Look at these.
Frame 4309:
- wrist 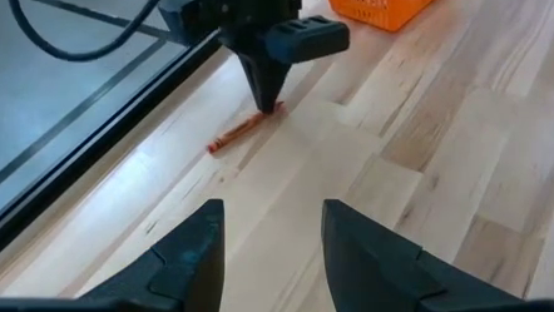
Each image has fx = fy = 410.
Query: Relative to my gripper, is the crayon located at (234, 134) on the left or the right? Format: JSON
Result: {"result": "left"}
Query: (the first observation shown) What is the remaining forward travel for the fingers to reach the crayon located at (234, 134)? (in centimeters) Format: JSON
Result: {"result_cm": 27.8}
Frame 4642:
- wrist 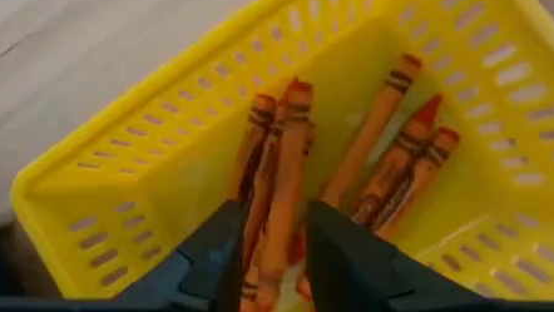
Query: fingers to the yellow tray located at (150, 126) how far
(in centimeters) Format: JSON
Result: {"result_cm": 5.5}
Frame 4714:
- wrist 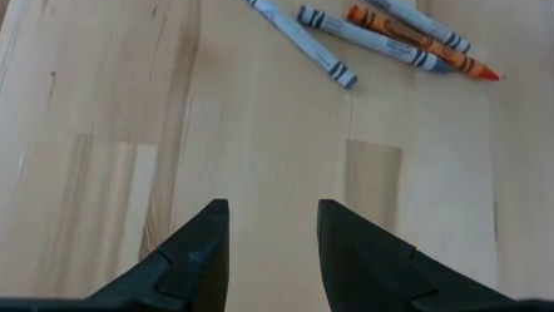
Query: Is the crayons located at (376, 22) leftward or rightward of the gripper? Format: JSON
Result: {"result": "right"}
